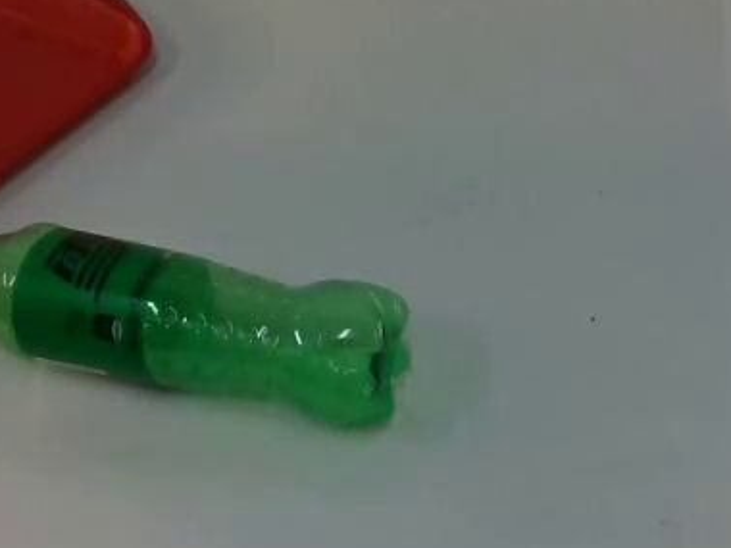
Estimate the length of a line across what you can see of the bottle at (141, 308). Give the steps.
Real size ≈ 5.4 cm
Edge pixels: (127, 377), (154, 249)
Size in the image = sqrt((154 - 127)^2 + (377 - 249)^2) = 131 px
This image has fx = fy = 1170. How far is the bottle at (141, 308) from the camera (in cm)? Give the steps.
Distance = focal length * real size / size in the image = 1170 * 5.4 / 131 = 48.2 cm
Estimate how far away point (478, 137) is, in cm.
61.7
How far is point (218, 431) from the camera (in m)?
0.495
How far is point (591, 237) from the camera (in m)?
0.563
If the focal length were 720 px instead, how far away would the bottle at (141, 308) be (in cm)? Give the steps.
Distance = focal length * real size / size in the image = 720 * 5.4 / 131 = 29.7 cm
